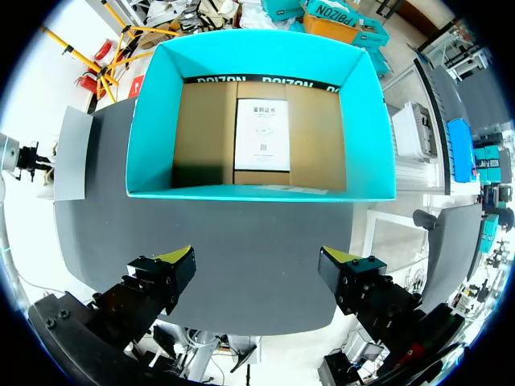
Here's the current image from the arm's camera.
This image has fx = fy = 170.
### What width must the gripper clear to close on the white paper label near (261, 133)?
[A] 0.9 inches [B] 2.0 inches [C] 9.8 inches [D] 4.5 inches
[D] 4.5 inches

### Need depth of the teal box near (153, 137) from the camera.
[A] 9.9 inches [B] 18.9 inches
[A] 9.9 inches

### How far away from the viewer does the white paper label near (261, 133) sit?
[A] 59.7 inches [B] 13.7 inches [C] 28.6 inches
[B] 13.7 inches

